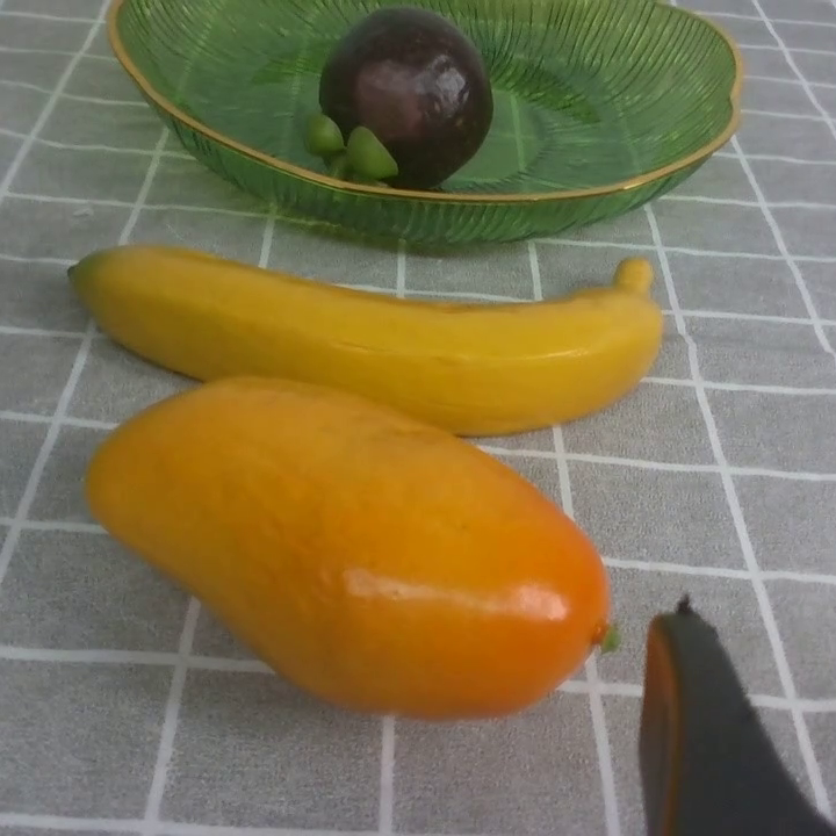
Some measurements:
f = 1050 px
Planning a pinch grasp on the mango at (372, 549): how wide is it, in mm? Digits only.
63

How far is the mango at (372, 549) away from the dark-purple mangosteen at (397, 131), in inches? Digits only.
8.1

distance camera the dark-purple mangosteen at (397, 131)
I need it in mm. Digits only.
363

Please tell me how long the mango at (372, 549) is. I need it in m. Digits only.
0.103

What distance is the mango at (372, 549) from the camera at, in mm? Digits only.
199

